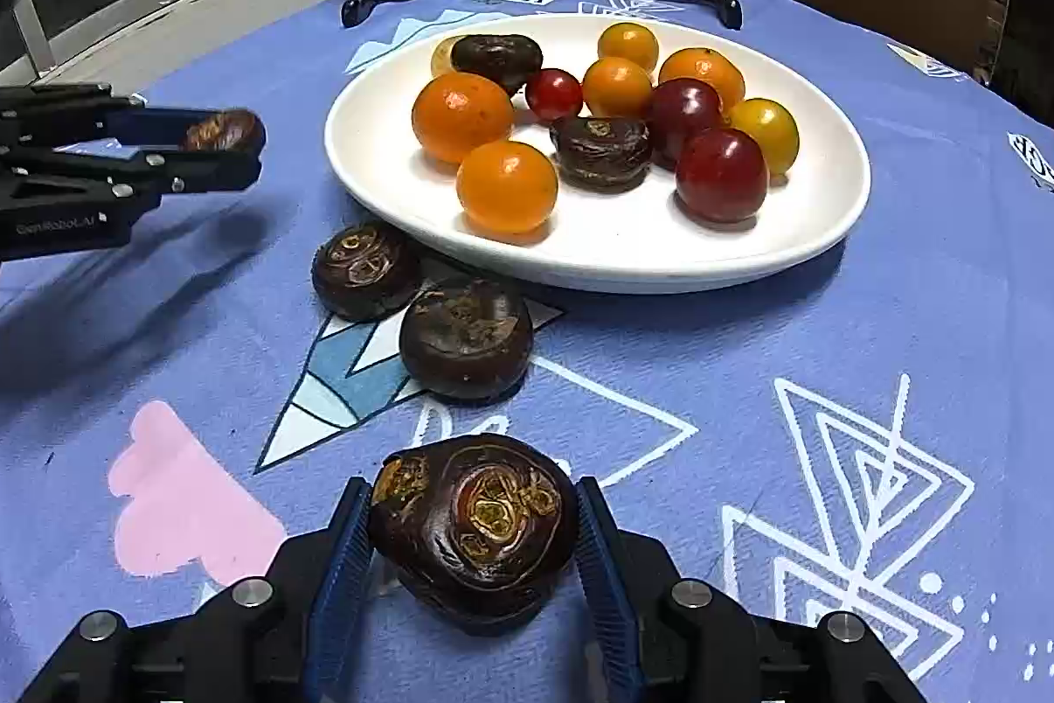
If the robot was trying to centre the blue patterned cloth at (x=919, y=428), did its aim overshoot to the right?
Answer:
no
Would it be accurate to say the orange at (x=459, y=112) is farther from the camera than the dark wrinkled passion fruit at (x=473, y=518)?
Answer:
yes
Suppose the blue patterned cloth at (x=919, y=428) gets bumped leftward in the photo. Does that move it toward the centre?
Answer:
yes
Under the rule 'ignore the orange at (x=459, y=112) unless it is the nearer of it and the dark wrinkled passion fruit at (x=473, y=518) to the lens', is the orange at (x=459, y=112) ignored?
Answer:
yes
